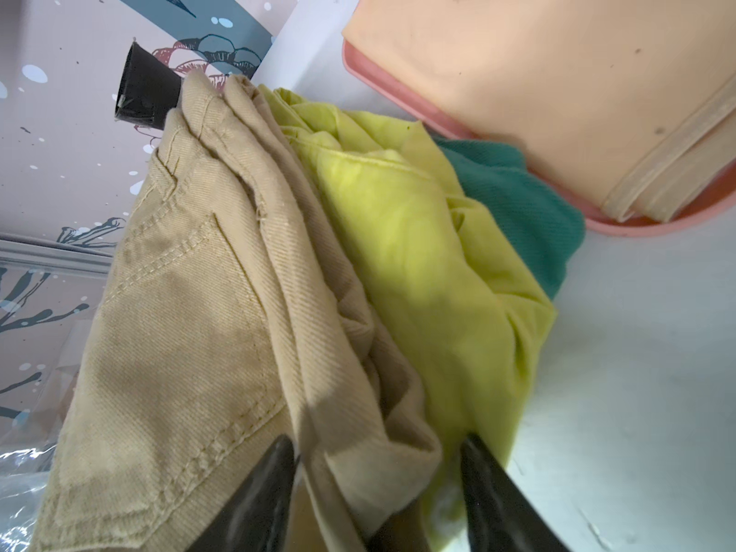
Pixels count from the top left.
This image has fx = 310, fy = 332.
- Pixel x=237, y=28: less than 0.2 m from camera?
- no
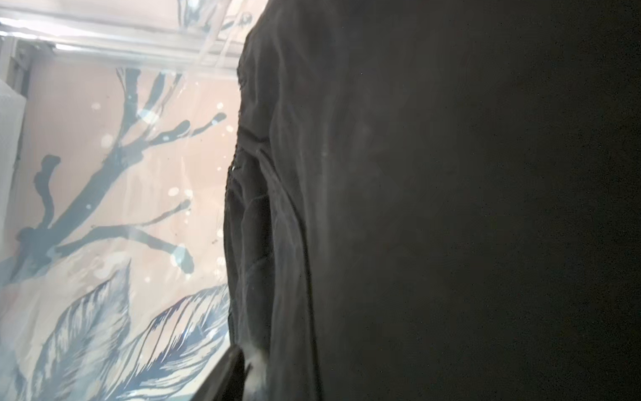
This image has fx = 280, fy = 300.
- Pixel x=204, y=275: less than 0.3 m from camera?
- no
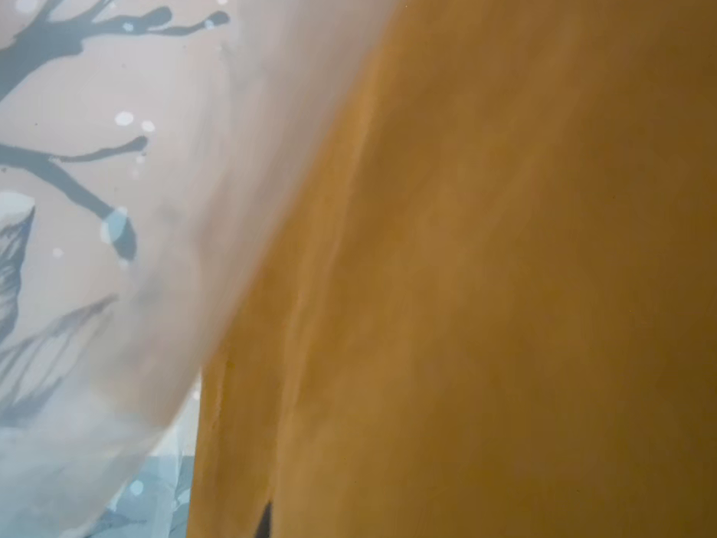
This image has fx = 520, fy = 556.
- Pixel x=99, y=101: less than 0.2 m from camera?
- no
